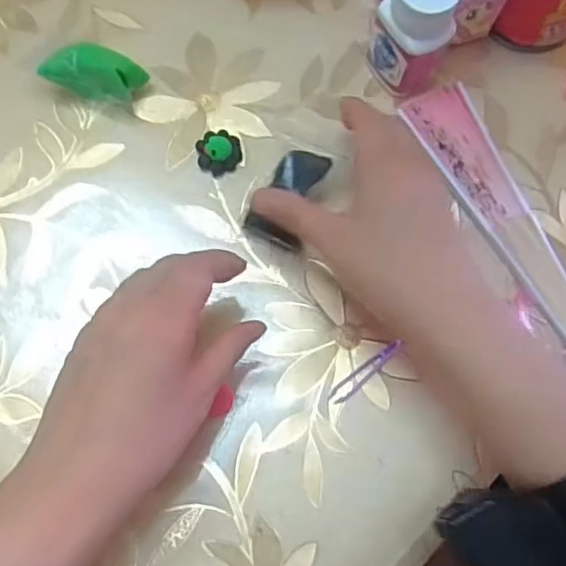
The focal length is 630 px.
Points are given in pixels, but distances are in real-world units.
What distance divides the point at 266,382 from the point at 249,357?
1.9cm

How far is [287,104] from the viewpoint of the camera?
0.448 meters

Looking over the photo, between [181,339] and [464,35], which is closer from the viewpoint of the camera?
[181,339]

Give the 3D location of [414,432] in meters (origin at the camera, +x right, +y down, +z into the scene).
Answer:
(0.080, 0.092, 0.387)

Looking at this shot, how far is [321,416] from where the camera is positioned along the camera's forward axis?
38.7 cm

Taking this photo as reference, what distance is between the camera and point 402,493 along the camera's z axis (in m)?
0.378

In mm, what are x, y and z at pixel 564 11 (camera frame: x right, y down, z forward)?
(187, -180, 432)

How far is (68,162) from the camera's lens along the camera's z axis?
0.430 m

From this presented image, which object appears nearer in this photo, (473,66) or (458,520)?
(458,520)

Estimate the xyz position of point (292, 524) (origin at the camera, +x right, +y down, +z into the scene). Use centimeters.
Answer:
(0.6, 14.3, 36.8)

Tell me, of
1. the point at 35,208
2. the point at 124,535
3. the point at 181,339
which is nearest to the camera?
the point at 181,339

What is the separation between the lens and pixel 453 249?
337 millimetres

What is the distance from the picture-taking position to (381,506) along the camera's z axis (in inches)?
14.80

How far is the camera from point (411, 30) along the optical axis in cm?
40.8

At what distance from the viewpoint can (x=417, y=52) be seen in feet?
1.347

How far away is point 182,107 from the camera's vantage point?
448 millimetres

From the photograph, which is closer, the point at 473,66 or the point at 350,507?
the point at 350,507

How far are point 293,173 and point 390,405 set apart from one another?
158 millimetres

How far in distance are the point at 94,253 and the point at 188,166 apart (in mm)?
88

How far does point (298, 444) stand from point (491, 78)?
297 mm

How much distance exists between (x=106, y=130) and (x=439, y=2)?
0.235 metres

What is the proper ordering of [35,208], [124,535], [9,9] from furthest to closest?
[9,9], [35,208], [124,535]

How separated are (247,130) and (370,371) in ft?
0.606
